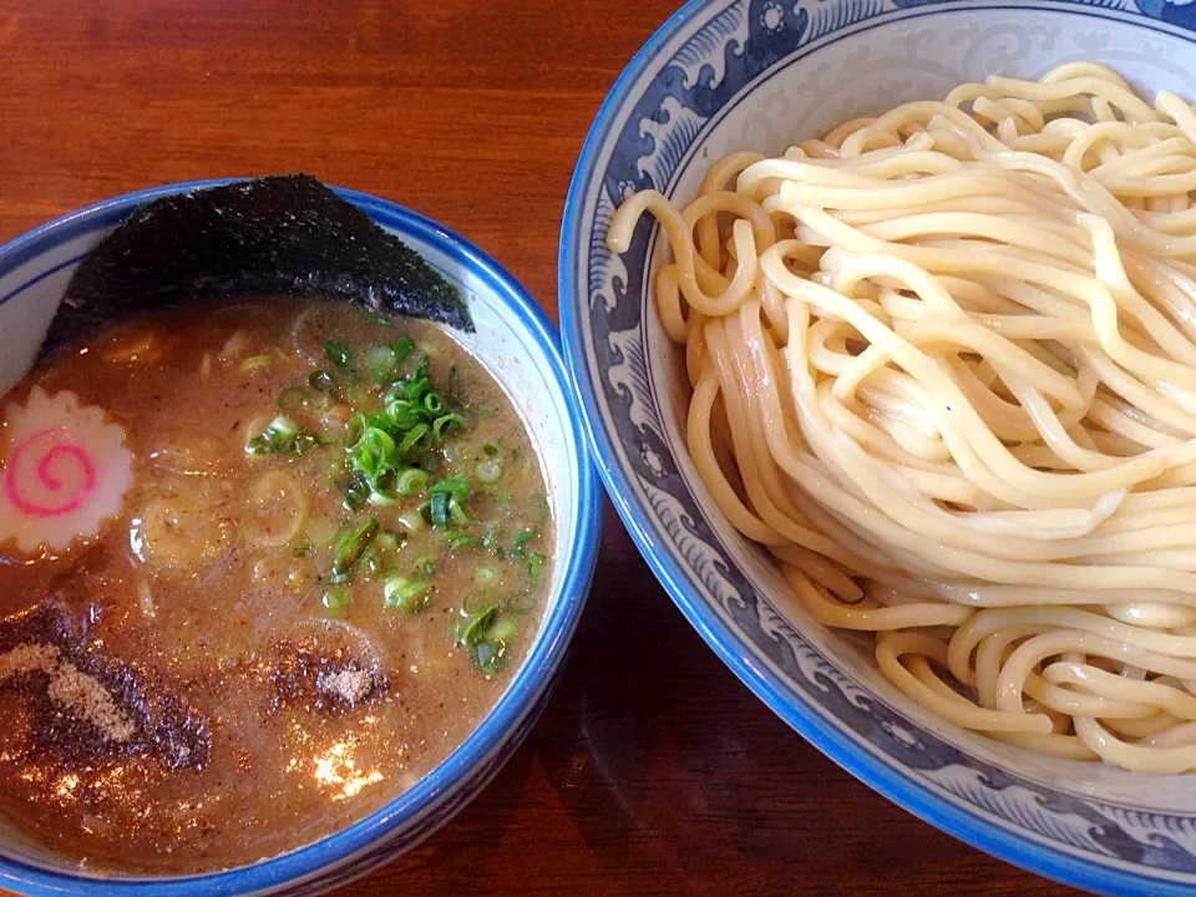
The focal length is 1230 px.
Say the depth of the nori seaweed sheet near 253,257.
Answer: It's 0.283 metres away.
